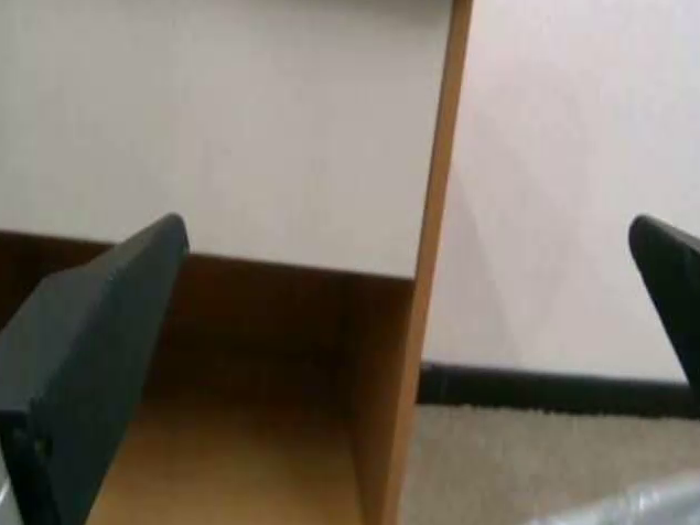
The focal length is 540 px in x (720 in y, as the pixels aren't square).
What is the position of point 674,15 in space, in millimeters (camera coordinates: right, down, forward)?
(426, -243, 687)

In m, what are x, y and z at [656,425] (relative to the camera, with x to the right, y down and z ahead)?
(0.479, 0.190, 0.845)

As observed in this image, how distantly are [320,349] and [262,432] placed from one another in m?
0.15

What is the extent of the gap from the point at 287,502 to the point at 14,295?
33.6 centimetres

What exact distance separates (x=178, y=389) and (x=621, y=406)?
670 mm

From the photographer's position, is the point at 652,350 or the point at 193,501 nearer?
the point at 193,501

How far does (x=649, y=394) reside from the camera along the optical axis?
856 millimetres

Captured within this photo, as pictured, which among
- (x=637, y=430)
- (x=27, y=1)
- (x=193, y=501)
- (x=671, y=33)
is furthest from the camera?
(x=637, y=430)

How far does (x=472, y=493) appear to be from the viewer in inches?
26.77

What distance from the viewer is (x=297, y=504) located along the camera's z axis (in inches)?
20.16

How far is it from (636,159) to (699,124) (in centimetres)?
9.6

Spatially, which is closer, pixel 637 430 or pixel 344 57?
pixel 344 57

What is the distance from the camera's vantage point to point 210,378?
0.62m

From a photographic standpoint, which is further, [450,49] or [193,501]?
[193,501]

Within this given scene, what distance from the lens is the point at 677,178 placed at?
75.5 centimetres

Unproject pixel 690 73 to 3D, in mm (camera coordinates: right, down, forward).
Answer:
(463, -192, 713)

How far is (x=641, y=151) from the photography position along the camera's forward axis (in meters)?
0.74

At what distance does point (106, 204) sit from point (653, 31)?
68.7cm

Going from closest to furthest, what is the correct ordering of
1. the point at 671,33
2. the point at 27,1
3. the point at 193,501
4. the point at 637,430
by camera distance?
the point at 27,1 → the point at 193,501 → the point at 671,33 → the point at 637,430

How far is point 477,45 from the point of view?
2.197 feet

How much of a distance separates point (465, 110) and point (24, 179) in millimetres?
519

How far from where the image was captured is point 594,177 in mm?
740

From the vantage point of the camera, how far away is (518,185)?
2.397 feet
